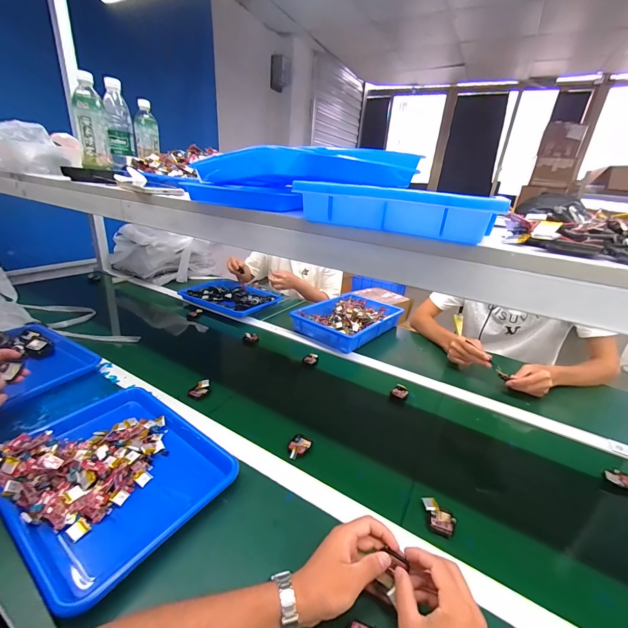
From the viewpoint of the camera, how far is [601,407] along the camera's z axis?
0.828 metres

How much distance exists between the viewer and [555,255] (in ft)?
0.966

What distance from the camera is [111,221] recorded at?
1.331m

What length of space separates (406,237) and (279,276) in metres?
0.919

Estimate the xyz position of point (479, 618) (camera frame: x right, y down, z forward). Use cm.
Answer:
(15.5, 28.3, 29.5)

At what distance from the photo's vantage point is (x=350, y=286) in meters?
2.792

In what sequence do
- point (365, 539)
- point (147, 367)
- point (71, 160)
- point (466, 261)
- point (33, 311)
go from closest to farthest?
point (466, 261) < point (365, 539) < point (71, 160) < point (33, 311) < point (147, 367)

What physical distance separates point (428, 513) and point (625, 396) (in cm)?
70.3

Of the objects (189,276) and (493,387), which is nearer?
(493,387)

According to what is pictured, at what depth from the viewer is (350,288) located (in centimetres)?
278.9

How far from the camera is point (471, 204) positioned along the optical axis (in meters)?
0.288

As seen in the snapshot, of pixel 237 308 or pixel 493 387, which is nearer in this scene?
pixel 493 387

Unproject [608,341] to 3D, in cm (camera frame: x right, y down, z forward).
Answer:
(79.6, 7.5, 85.4)

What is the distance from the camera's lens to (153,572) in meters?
0.379

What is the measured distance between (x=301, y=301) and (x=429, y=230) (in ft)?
3.173

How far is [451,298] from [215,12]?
211.7 centimetres

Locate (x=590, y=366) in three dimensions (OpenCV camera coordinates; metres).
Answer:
(0.721, 0.138, 0.825)

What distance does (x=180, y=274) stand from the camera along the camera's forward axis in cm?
128.4

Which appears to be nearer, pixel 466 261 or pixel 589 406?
pixel 466 261

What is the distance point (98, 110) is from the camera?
683 mm

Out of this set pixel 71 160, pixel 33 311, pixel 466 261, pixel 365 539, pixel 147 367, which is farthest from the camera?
pixel 147 367

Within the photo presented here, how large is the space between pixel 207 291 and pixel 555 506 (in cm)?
131.6

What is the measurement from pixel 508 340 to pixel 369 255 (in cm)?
87.9
